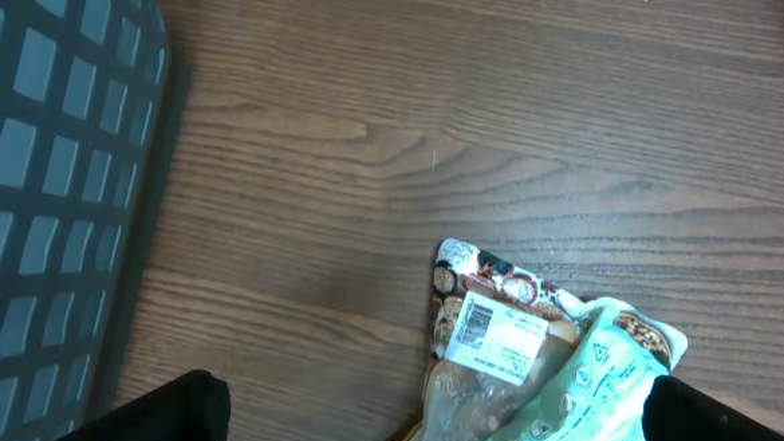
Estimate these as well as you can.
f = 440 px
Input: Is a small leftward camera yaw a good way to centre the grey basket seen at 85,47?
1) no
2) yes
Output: 2) yes
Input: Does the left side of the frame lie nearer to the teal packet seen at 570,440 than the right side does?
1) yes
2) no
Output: 2) no
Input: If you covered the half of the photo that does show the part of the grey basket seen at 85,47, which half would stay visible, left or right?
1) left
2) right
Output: 2) right
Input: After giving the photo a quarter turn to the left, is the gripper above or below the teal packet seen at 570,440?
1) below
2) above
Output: 1) below
